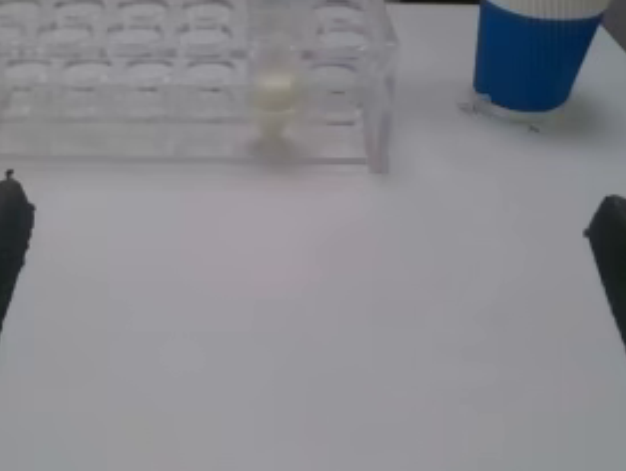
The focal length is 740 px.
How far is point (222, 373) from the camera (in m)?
0.30
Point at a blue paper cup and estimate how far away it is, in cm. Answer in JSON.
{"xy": [544, 1], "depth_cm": 40.1}
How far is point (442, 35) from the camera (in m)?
0.55
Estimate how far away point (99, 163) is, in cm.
41.6
